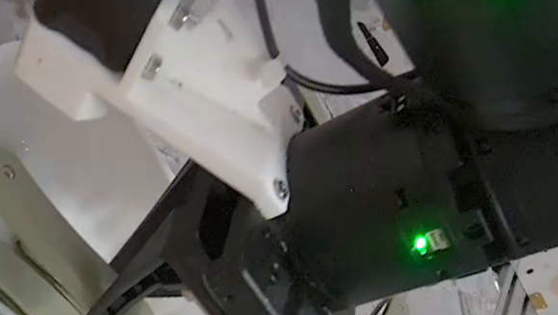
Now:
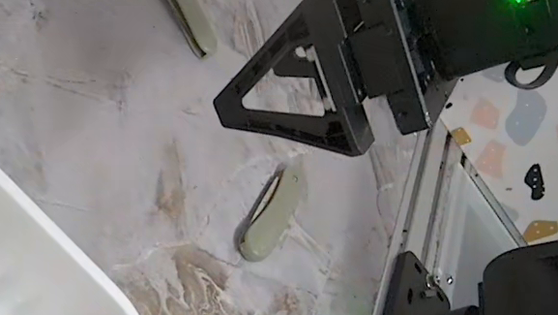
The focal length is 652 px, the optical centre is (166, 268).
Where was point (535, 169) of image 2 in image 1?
out of view
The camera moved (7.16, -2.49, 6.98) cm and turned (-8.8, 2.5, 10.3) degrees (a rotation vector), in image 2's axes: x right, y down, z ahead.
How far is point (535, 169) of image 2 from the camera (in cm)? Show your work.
In image 1: out of view, so can't triangulate
Depth by eye: about 70.4 cm
